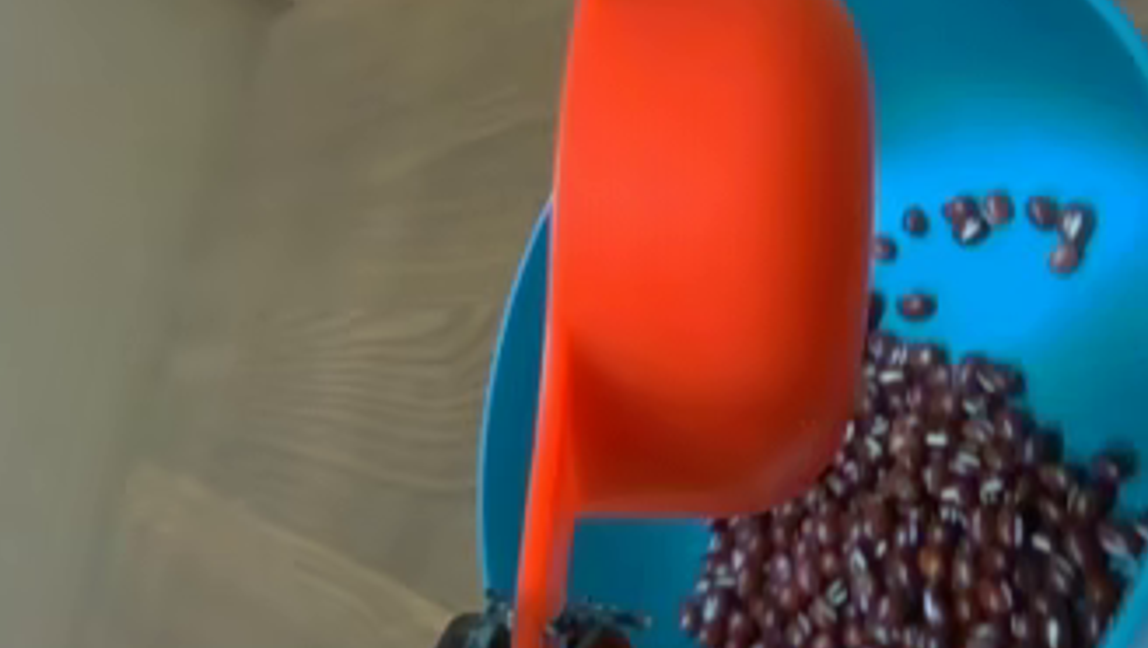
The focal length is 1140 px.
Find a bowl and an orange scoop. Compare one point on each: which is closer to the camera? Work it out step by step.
Bowl: at (1030, 106), depth ≈ 22.9 cm
Orange scoop: at (708, 201), depth ≈ 9.5 cm
Compare the depths: 9.5 < 22.9
Closer: orange scoop
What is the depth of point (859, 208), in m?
0.101
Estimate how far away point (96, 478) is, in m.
0.903
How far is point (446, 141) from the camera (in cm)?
59.1
